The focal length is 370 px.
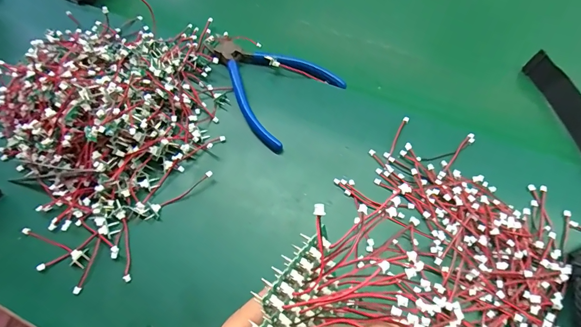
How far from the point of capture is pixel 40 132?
0.309 metres

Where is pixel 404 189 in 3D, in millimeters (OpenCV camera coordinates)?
(96, 22, 307)

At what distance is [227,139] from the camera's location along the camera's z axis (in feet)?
1.119

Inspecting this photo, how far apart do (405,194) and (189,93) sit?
220mm

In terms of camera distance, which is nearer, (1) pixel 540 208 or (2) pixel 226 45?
(1) pixel 540 208

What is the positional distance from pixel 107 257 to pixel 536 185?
356 millimetres

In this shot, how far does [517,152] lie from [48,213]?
1.360ft

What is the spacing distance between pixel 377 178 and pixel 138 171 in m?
0.206

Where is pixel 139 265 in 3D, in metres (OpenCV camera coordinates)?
(-0.120, 0.081, 0.293)

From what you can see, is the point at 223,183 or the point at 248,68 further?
the point at 248,68

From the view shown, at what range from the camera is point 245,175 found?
32.5 cm

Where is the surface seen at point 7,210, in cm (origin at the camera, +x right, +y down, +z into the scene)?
(-24.4, 4.0, 31.6)

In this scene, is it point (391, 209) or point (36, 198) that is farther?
point (36, 198)

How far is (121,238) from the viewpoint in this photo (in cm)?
30.1

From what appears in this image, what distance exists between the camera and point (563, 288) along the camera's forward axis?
264 mm

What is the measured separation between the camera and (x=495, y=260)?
270 mm

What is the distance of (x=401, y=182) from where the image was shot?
0.311 meters

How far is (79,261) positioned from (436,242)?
0.930 feet

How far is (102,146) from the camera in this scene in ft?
1.022

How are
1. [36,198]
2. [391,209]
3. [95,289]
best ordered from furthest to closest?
[36,198] > [95,289] > [391,209]

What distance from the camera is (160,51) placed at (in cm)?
37.5

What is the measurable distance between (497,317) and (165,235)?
0.258 metres

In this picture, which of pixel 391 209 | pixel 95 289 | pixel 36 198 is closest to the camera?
pixel 391 209
